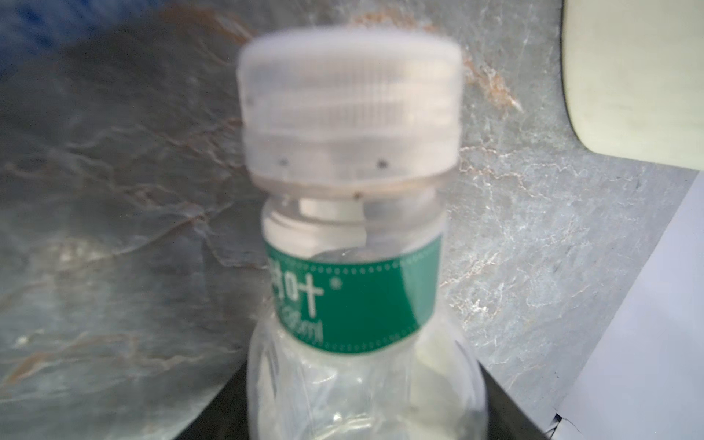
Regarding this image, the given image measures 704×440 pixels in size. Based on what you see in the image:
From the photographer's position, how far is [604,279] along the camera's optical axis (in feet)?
1.027

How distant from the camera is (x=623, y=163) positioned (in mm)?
219

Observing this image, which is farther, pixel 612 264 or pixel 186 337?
pixel 612 264

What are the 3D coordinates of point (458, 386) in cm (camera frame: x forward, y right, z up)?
(7.2, 3.0, -4.7)

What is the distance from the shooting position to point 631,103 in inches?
4.64

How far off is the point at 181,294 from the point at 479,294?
0.164 m

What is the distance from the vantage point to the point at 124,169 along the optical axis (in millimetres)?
60

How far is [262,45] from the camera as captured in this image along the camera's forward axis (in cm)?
6.5

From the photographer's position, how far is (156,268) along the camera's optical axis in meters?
0.070

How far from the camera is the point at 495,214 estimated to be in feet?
0.473

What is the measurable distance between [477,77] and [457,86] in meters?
0.012

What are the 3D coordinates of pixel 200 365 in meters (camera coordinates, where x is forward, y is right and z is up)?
(0.085, -0.054, -0.048)

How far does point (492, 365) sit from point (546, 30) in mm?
229

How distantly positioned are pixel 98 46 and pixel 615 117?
0.204 metres

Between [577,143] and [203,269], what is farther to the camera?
[577,143]

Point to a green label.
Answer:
(354, 297)

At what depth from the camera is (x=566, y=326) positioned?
0.962 ft

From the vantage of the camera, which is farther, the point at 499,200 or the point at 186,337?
the point at 499,200
